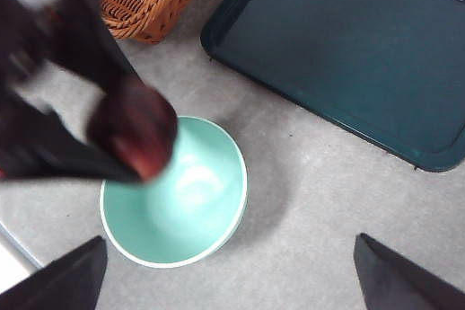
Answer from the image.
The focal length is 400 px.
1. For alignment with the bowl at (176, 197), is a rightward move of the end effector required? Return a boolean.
False
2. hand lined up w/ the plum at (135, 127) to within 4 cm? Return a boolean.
False
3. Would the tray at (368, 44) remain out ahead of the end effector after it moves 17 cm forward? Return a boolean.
True
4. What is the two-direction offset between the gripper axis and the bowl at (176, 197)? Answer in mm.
Left: 50 mm and down: 101 mm.
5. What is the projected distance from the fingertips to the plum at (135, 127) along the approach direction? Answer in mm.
Roughly 107 mm.
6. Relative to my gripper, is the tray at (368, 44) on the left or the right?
Right.
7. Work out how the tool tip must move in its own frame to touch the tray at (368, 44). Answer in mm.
Right: 124 mm, up: 29 mm and forward: 272 mm.
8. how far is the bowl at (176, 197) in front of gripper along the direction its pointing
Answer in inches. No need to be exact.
Roughly 9 in.
